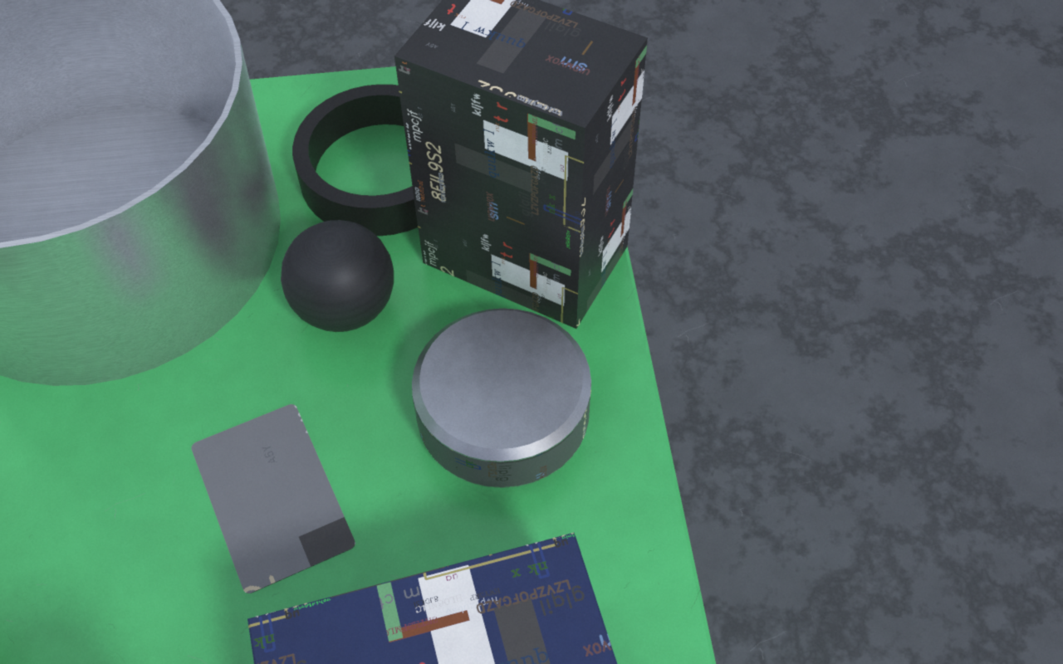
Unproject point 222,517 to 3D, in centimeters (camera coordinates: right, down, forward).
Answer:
(-14.5, 8.7, 54.6)

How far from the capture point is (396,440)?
570mm

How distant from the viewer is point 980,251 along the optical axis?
58.22 inches

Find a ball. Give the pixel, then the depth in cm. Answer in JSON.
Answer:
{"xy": [337, 275], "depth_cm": 56.3}

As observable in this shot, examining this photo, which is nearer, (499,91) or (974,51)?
(499,91)

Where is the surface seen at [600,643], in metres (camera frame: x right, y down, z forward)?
(0.026, 0.117, 0.437)

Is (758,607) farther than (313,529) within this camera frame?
Yes

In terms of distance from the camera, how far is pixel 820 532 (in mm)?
1264

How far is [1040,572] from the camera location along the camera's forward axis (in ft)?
4.06

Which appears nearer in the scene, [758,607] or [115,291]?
[115,291]

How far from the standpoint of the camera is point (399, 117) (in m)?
0.68

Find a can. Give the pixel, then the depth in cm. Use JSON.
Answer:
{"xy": [502, 397], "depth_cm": 54.2}

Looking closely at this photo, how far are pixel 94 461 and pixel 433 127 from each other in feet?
0.76

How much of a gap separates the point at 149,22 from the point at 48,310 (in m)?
0.19

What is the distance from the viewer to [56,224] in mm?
643

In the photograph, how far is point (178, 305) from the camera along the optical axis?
0.57 m

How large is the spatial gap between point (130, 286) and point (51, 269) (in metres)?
0.04

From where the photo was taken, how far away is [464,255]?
1.979 ft

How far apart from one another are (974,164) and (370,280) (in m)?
1.22
